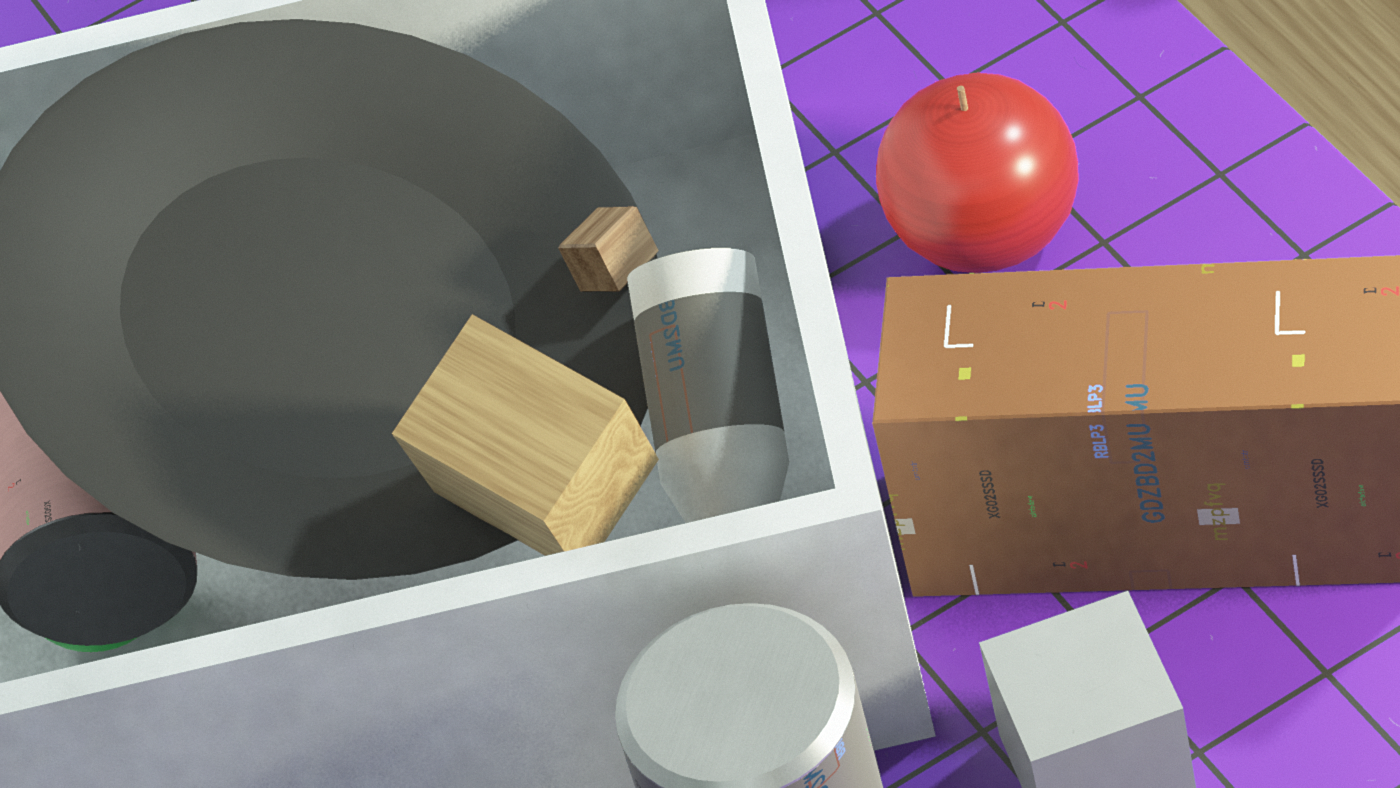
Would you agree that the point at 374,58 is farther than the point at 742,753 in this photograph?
Yes

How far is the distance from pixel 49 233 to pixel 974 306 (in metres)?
0.31

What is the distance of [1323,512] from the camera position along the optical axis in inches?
57.01

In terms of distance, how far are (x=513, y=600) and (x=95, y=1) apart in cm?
48.4

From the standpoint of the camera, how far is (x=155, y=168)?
4.985 ft

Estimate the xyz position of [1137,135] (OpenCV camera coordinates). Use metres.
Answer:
(0.159, -0.094, 1.625)

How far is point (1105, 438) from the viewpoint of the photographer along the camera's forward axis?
56.31 inches

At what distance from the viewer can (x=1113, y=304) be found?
4.756 ft

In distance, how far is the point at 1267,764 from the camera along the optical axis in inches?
56.53

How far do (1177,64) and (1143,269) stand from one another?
0.21 metres

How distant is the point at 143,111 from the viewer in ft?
5.00

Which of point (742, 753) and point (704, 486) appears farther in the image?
point (704, 486)

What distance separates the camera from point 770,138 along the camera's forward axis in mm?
1489

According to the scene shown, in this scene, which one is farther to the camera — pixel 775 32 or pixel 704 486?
pixel 775 32

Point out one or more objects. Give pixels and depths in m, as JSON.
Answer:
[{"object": "bottle", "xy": [709, 381], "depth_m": 1.452}]

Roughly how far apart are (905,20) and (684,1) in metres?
0.12

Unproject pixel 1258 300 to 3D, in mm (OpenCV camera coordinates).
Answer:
(180, -30, 1440)

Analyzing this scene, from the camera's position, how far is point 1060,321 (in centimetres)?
144.9
